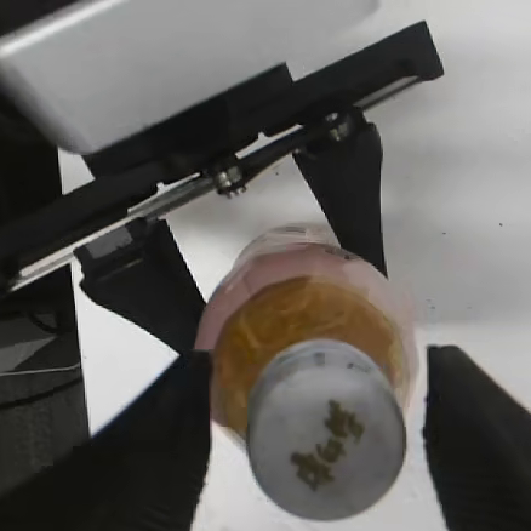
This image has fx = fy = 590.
The sideways correction needed to align the end effector with the amber shoulder at (x=289, y=321) is 0.7 centimetres to the left.
From the fingertips, the distance to the pale grey cap at (x=325, y=430) comes to 1.4 centimetres.
The remaining forward travel before the fingers are even with the amber shoulder at (x=289, y=321) is 2.4 centimetres.
In gripper coordinates, the vertical delta from the gripper's pointing axis to the amber shoulder at (x=289, y=321) is 0.3 centimetres up.
